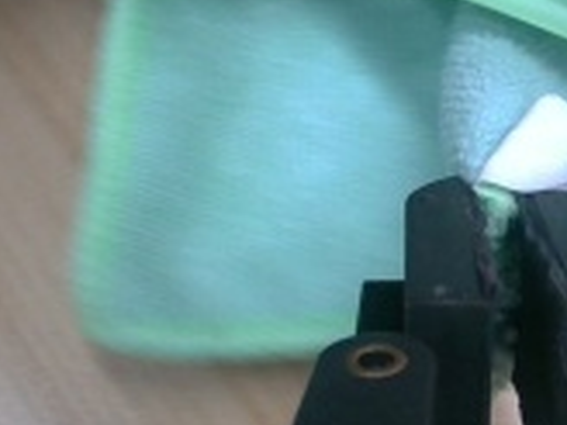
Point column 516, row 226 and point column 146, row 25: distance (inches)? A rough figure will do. Approx. 4 in.
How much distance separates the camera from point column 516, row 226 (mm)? Approx. 95 mm.
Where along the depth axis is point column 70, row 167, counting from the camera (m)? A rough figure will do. Approx. 0.17 m.
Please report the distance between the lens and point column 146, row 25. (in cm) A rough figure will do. Approx. 17 cm.
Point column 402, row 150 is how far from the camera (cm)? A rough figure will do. Approx. 15 cm.
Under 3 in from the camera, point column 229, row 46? Nope.
